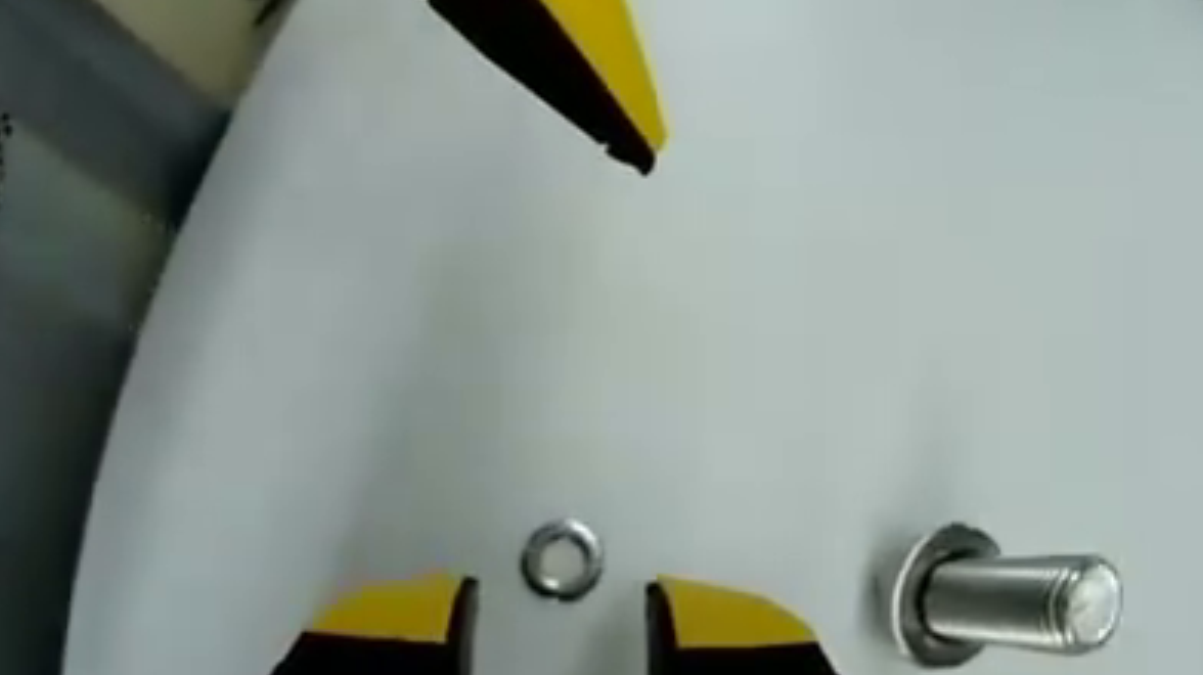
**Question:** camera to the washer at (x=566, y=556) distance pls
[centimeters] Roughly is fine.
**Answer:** 14 centimeters

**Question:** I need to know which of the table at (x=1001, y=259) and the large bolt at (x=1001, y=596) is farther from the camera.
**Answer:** The table

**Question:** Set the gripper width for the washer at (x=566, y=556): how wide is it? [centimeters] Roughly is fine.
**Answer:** 2 centimeters

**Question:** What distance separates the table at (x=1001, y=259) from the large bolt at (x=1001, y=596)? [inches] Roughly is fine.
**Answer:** 5 inches

